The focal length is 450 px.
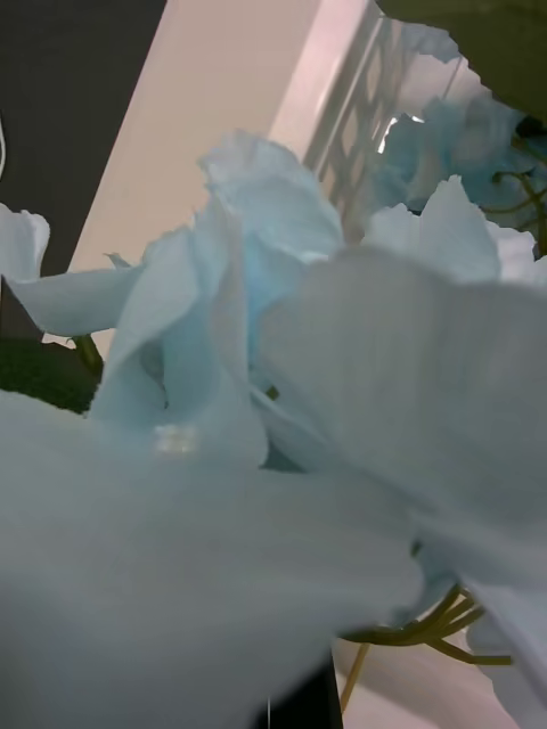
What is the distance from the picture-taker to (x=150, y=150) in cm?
28.6

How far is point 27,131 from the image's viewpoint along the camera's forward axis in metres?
0.304

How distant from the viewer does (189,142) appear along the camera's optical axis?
0.919 ft

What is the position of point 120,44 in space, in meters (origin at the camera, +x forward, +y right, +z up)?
(0.290, -0.099, 0.210)

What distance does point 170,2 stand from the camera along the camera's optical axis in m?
0.282

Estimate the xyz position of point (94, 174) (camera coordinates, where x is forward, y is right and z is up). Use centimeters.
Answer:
(29.7, -11.8, 12.7)

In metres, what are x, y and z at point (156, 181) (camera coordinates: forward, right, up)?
(0.286, -0.074, 0.118)

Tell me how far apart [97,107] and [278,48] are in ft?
0.410

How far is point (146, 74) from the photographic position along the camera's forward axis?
286 mm

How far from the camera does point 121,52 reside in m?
0.290

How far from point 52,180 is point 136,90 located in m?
0.082

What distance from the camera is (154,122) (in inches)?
11.23

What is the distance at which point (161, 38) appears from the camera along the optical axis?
283 millimetres

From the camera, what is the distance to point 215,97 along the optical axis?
0.904 ft
